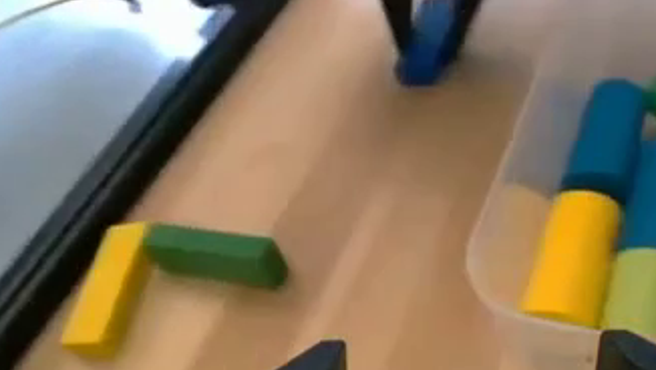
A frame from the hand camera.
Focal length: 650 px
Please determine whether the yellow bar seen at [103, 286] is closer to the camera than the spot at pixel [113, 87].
yes
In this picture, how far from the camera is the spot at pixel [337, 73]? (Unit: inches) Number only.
17.2
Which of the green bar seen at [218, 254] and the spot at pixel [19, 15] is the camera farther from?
spot at pixel [19, 15]
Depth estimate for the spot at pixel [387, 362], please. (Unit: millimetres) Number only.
278
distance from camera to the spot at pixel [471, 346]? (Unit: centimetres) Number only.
27.0
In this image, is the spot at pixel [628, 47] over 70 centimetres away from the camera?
no
